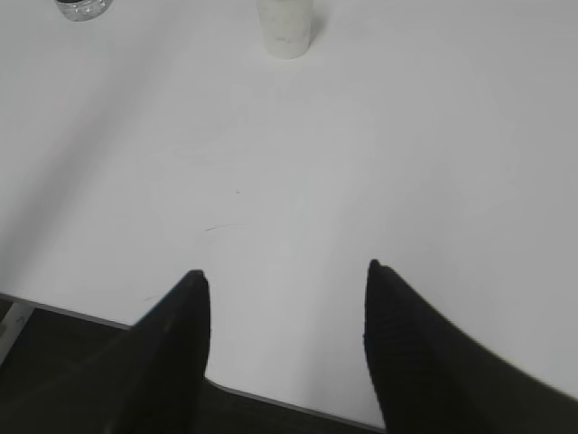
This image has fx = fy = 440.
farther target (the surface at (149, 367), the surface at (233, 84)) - the surface at (233, 84)
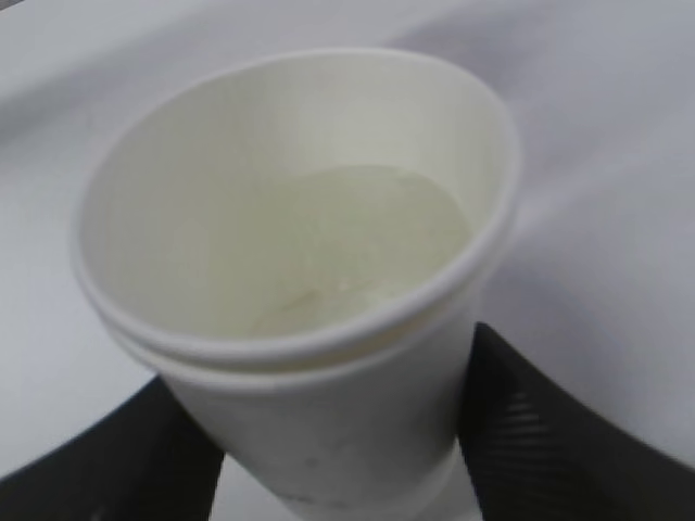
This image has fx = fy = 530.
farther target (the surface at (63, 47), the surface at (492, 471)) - the surface at (63, 47)
